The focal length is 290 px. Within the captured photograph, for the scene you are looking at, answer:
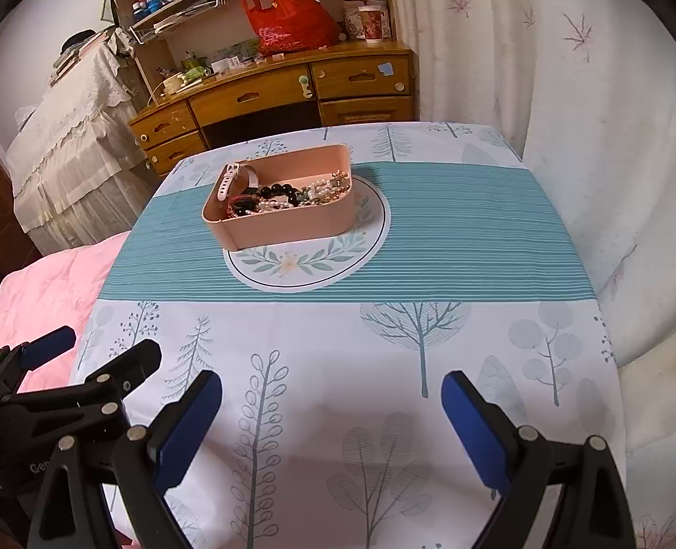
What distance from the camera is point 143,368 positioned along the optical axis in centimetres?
11.6

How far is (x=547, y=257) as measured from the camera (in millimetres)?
255

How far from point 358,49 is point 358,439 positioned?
1072 mm

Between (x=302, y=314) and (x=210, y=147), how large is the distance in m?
1.148

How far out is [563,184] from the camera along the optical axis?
26.9 cm

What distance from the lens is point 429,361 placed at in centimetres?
21.5

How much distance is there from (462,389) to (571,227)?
321mm

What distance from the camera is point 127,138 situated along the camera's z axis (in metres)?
0.973

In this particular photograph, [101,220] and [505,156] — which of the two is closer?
[505,156]

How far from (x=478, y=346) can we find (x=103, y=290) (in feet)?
1.653

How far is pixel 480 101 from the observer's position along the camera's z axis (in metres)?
0.507

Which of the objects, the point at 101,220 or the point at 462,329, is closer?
the point at 462,329

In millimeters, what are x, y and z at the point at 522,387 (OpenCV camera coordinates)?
(153, 90, 186)

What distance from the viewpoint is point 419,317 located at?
24.0cm

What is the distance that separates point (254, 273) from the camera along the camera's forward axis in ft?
0.981

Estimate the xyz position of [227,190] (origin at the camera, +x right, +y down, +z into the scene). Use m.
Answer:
(-0.138, -0.107, 0.328)

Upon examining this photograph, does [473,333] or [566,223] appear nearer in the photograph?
[473,333]
